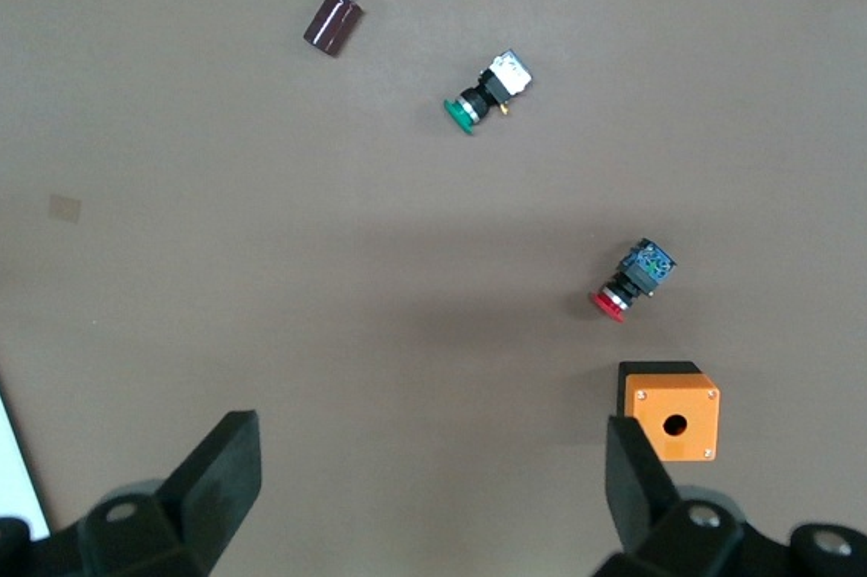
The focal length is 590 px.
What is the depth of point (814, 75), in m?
0.543
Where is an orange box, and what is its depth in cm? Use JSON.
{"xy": [667, 394], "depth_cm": 52.8}
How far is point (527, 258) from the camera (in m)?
0.572
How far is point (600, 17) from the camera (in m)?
0.536
